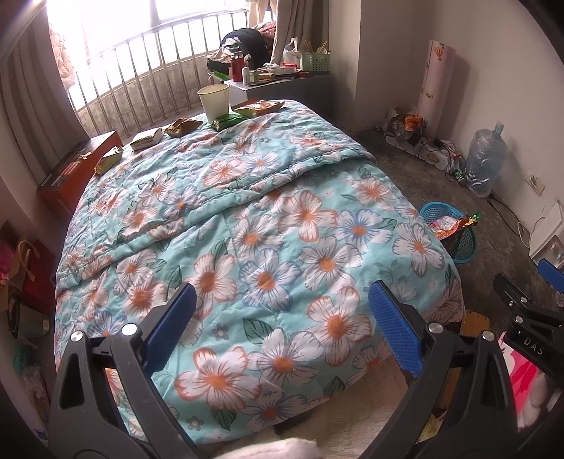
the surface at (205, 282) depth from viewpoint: 21.4 centimeters
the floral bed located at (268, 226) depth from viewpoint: 25.6 centimeters
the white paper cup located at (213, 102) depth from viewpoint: 40.1 centimeters
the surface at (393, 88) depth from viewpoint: 119.6 centimeters
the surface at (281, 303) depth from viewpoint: 19.8 centimeters
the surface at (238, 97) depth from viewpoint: 101.4 centimeters
